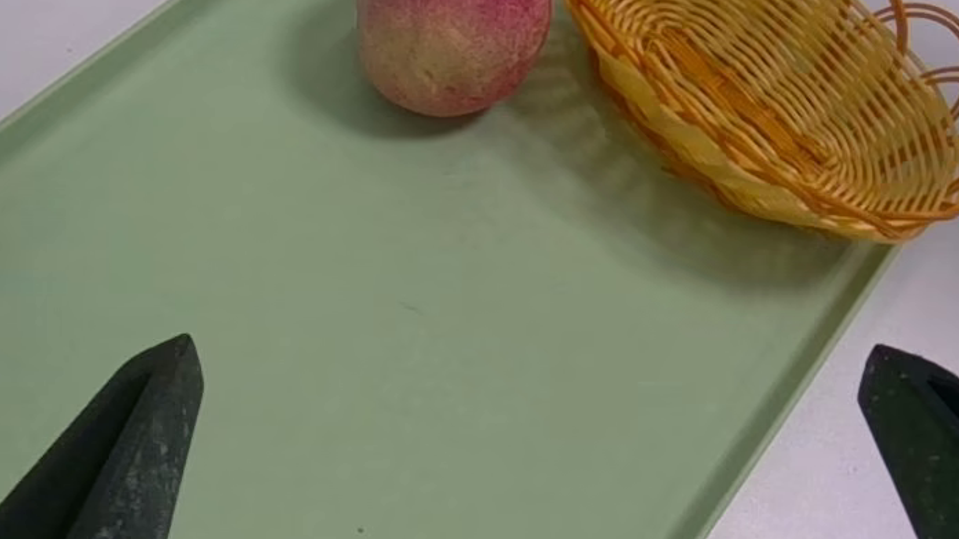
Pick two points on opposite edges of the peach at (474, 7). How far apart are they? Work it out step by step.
True size ≈ 6.6 cm
Endpoints: (356, 7), (551, 7)
Size in the image = 551 − 356 = 195 px
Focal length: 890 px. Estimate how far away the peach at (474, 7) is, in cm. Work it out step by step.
Distance = focal length × true size ÷ size in the image = 890 × 6.6 ÷ 195 = 30.1 cm
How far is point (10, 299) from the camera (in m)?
0.288
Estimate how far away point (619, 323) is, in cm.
32.0
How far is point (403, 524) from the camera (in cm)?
28.2
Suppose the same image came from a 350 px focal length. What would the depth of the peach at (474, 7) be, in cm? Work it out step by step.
Distance = focal length × true size ÷ size in the image = 350 × 6.6 ÷ 195 = 11.8 cm
